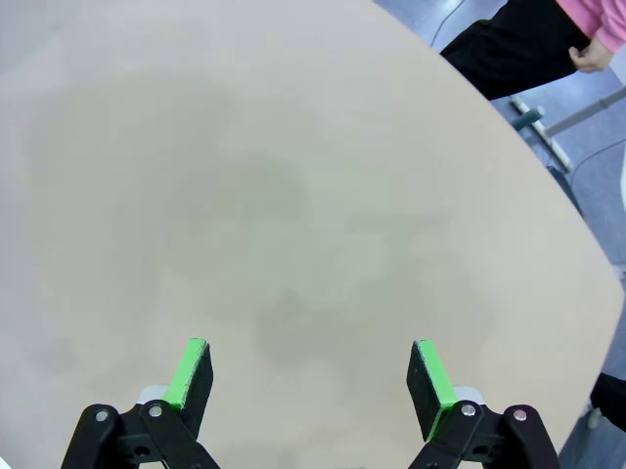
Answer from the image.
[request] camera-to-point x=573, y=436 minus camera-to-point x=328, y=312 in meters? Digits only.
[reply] 1.102
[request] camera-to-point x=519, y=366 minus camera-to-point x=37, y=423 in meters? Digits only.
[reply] 0.104
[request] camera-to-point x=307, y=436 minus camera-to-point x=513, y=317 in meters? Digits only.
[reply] -0.057
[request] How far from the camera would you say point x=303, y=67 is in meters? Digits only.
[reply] 0.293
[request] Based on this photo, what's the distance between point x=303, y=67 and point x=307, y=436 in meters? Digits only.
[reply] 0.312
